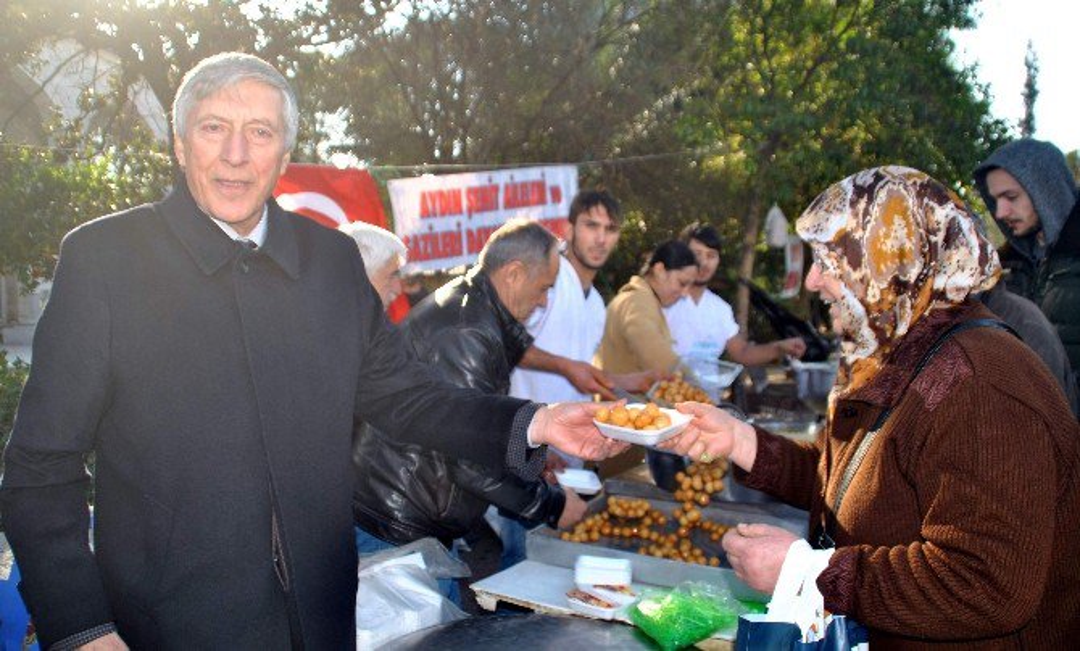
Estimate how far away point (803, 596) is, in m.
1.721
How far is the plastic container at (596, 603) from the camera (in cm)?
243.9
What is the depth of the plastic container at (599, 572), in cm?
257.6
